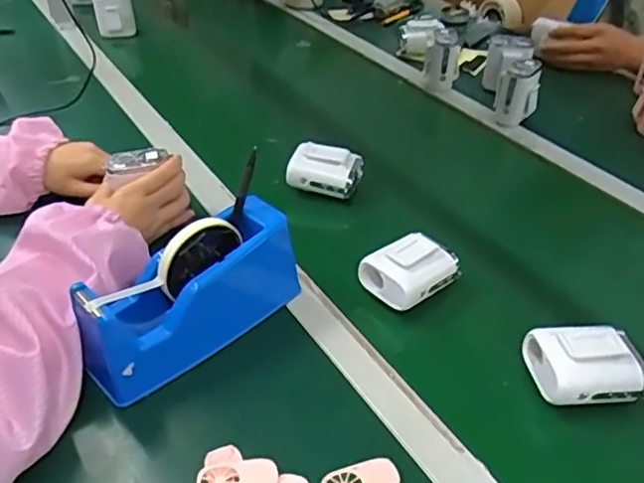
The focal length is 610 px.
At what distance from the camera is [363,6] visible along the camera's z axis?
1276mm

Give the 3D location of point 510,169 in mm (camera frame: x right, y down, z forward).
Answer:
(308, -118, 993)

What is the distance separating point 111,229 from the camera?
57.8 centimetres

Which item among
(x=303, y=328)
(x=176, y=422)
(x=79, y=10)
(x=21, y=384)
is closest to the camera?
(x=21, y=384)

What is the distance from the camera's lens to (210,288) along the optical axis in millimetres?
526

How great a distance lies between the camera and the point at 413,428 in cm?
48.6

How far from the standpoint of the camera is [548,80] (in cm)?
104.2

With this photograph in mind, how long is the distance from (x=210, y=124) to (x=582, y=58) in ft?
3.02

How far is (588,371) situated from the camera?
49.2 centimetres

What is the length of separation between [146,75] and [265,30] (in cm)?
32.2

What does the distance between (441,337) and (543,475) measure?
0.500 ft

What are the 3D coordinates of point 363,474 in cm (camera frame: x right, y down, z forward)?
(3.1, 17.6, 46.0)

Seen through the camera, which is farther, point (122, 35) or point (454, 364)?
point (122, 35)

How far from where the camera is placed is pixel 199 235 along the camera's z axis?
0.52 metres

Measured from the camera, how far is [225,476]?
1.468ft

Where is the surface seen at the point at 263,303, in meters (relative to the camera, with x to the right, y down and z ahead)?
(-0.055, 0.059, 0.578)

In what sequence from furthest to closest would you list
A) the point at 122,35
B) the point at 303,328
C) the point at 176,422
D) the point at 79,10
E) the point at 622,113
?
the point at 79,10
the point at 122,35
the point at 622,113
the point at 303,328
the point at 176,422

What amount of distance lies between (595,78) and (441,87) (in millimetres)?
298

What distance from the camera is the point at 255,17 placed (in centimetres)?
145.8

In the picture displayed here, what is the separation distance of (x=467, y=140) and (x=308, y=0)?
0.52m

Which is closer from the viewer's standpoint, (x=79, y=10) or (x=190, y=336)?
(x=190, y=336)

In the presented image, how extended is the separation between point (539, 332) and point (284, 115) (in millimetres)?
1226

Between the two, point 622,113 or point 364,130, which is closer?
point 622,113
